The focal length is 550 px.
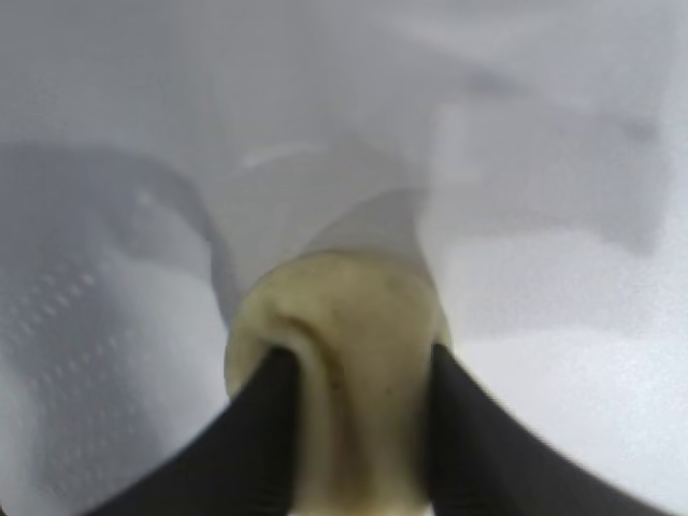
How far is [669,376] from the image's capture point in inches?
5.35

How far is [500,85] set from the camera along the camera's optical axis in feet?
0.392

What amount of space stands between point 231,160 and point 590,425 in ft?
0.374

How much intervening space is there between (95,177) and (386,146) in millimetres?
76

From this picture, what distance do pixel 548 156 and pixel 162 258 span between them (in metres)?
0.101

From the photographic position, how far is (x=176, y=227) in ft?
0.476

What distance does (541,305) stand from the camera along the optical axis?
0.443 feet

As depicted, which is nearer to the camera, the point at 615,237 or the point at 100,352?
the point at 615,237

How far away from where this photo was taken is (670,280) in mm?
128

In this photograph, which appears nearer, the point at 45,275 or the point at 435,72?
the point at 435,72

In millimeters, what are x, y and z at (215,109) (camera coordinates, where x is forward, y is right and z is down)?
(132, -32, -33)

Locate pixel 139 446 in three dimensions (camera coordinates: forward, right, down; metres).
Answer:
(0.172, -0.064, 0.062)

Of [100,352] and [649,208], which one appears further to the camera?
[100,352]

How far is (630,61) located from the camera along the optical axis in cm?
11.4

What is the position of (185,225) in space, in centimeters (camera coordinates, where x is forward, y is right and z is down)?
(14.5, -4.2, -0.5)

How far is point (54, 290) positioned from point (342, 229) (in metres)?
0.087

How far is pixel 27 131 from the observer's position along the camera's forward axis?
5.63 inches

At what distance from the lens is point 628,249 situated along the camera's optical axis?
0.127 m

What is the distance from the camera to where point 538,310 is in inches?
5.34

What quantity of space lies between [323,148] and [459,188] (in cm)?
3.3

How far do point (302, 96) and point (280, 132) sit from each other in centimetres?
1.0
